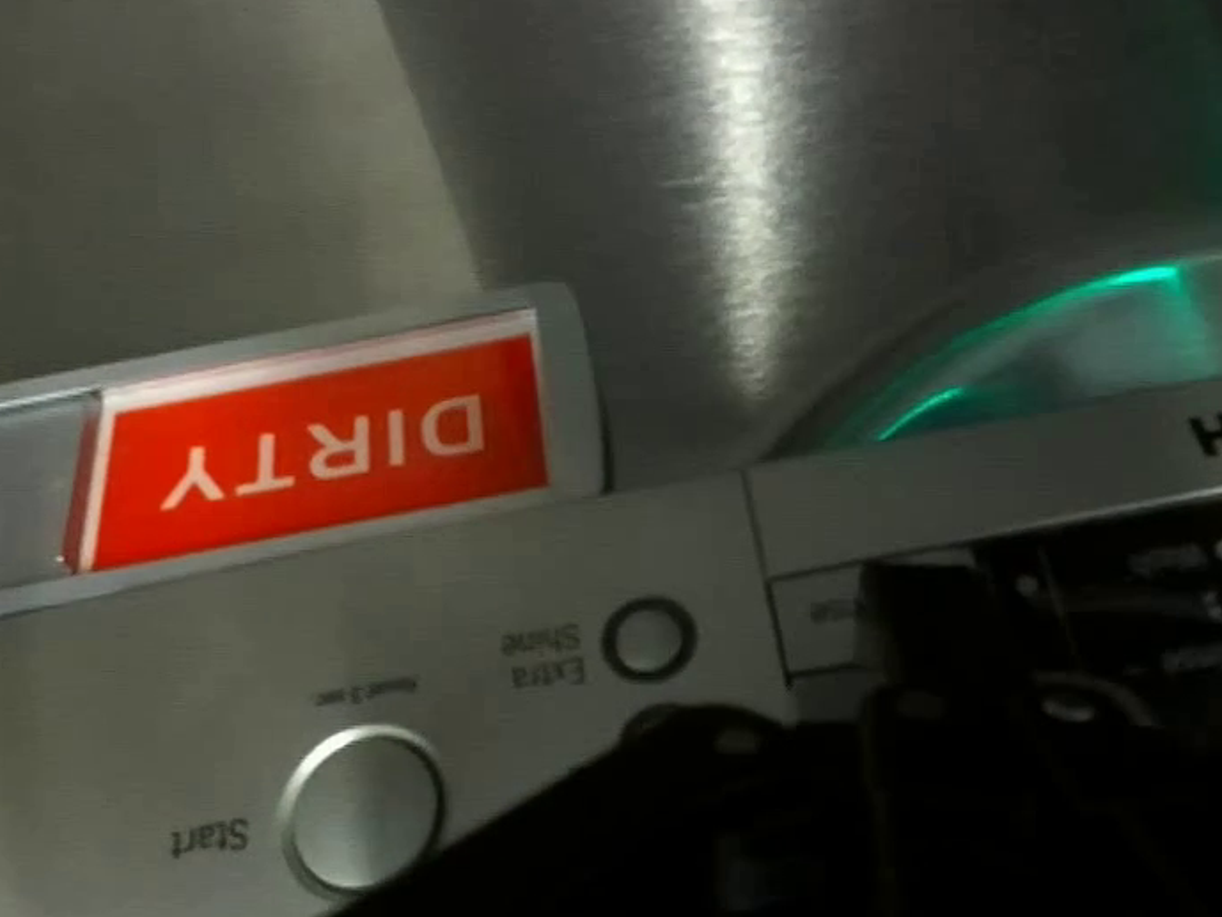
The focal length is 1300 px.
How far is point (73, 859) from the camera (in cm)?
17.6
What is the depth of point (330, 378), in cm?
22.9
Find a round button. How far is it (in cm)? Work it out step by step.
Location: (364, 799)
Edge pixels: (280, 835), (440, 782)
Size in pixels = √((440 − 280)² + (835 − 782)²) = 169 px
Physical size ≈ 2.3 cm
Distance from the camera = focal length × physical size / size in pixels = 1300 × 2.3 / 169 = 17.7 cm
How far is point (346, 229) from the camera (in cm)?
26.2
